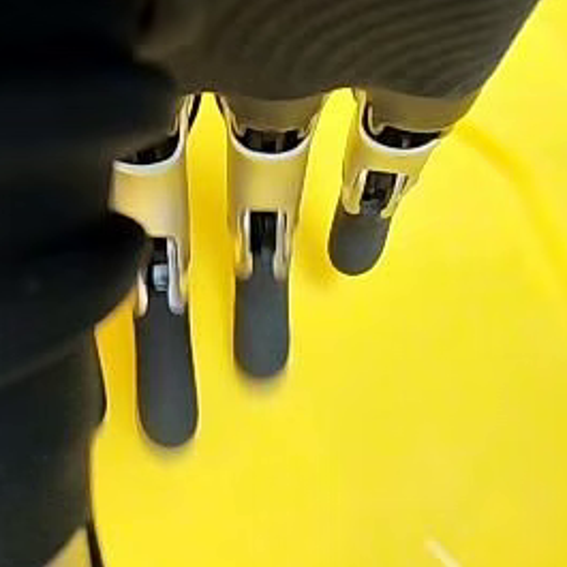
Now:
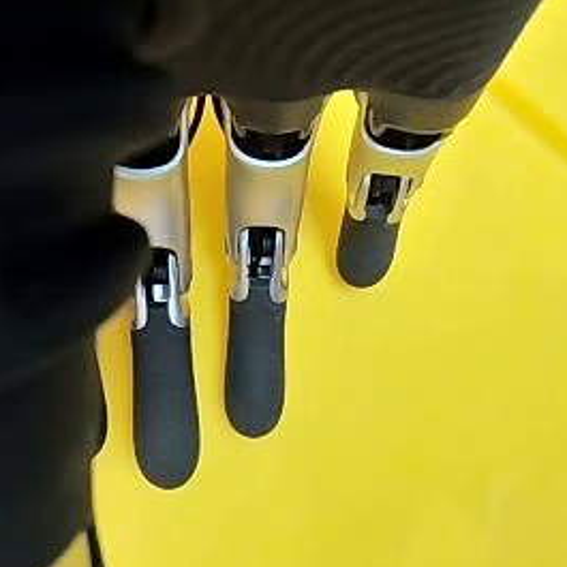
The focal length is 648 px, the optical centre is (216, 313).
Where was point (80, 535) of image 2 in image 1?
on the gripper
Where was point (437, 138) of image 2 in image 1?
on the gripper
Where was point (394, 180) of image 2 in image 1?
on the gripper
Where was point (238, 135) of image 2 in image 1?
on the gripper
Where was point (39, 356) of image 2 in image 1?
on the gripper
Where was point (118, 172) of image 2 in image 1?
on the gripper
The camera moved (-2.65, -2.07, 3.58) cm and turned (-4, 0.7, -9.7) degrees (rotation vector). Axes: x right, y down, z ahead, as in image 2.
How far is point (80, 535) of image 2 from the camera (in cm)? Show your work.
Same point in image 1: it moves with the camera, so can't triangulate
Depth ≈ 6.5 cm
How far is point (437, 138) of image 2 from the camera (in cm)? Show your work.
Same point in image 1: it moves with the camera, so can't triangulate
Depth ≈ 11.8 cm
